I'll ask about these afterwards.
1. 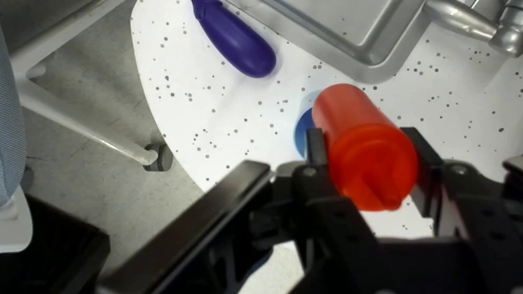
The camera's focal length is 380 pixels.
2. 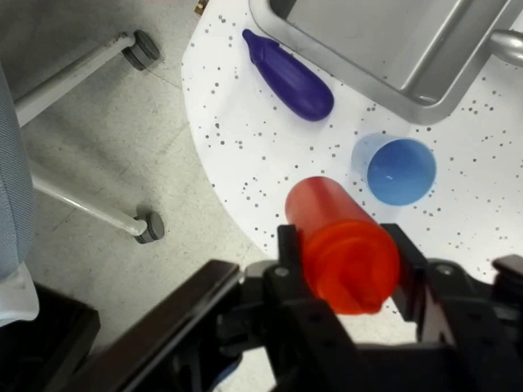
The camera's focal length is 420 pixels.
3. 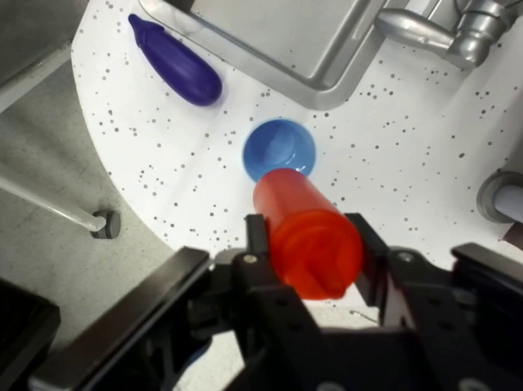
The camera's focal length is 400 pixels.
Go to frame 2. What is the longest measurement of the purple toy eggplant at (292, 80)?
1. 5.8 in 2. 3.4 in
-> 2. 3.4 in
